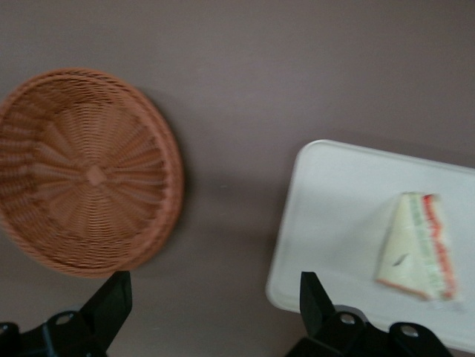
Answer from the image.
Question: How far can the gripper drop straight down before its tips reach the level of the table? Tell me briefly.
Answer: The drop is 27.4 cm.

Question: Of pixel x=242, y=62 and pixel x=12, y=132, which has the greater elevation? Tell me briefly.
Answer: It's pixel x=12, y=132.

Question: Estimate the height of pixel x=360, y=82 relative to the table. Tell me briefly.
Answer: It's 0.0 cm up.

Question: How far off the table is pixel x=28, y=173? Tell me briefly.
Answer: It's 1.6 cm up.

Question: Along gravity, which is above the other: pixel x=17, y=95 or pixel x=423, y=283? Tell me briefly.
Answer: Pixel x=423, y=283 is higher.

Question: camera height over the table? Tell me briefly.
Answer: The camera is at 42.5 cm.

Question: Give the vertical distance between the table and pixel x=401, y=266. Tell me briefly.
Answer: Its height is 4.8 cm.

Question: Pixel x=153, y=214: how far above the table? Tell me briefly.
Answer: It's 1.6 cm up.

